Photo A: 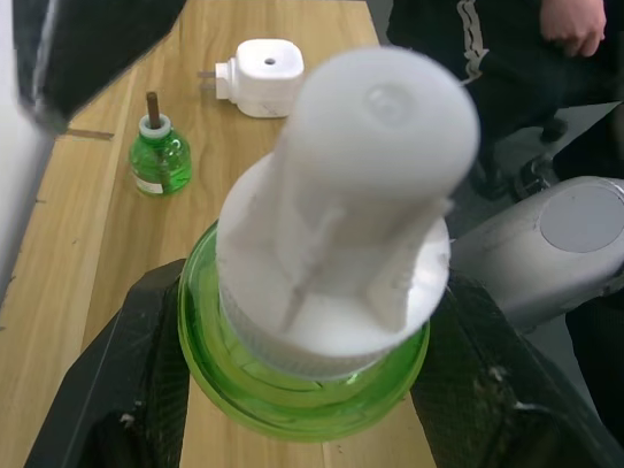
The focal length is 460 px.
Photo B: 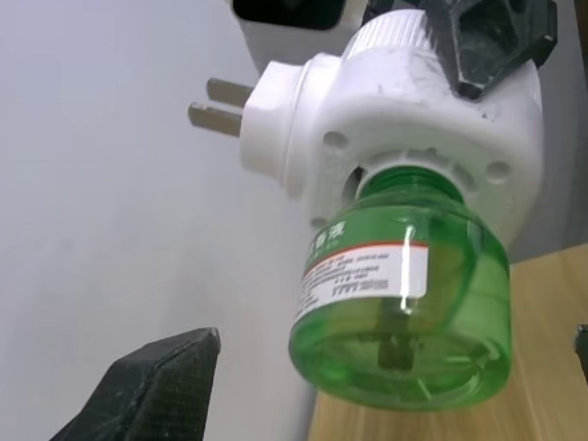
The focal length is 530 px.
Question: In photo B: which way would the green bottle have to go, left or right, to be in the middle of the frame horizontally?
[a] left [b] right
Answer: [a]

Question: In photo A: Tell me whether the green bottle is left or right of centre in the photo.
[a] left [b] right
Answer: [a]

